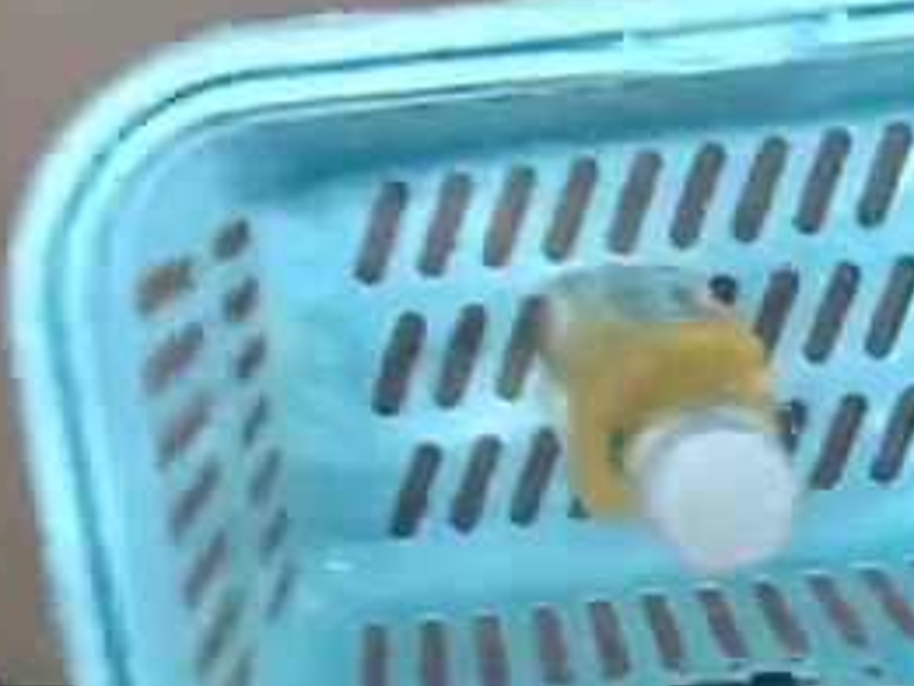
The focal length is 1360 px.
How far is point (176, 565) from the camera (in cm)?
32.8
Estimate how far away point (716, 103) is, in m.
0.464
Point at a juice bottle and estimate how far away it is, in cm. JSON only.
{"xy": [660, 372], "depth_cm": 36.0}
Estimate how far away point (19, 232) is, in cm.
28.5
